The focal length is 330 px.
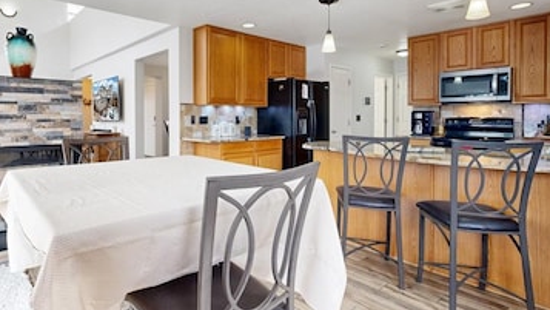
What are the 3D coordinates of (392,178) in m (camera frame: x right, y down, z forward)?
(0.80, 0.14, 2.64)

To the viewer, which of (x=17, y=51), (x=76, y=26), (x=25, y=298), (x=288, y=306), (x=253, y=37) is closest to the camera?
(x=288, y=306)

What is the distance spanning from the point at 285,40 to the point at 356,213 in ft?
10.1

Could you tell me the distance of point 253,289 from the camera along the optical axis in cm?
121

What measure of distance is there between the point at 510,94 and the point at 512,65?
349 mm

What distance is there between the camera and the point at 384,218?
9.49 feet

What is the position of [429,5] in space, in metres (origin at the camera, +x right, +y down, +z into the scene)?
(1.51, -1.56, 3.53)

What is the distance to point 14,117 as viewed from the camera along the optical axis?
2195 mm

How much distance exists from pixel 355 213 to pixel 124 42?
4239mm

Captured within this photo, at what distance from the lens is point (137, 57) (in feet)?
16.1

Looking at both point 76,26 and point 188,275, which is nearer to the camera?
point 188,275

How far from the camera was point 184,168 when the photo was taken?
1744 millimetres

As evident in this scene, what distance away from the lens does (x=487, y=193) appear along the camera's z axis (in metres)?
2.42

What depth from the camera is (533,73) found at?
14.0 feet

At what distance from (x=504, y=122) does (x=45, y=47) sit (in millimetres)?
7767

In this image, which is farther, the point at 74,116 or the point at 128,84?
the point at 128,84

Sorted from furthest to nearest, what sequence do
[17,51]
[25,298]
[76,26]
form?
[76,26], [17,51], [25,298]

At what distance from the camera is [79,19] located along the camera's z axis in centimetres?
584

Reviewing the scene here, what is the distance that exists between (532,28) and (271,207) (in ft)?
14.5

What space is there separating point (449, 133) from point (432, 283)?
3057 millimetres

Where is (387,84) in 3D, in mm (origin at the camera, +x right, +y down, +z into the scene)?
(2214, -1554, 7271)

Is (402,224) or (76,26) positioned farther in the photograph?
(76,26)

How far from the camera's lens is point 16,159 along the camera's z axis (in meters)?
2.26
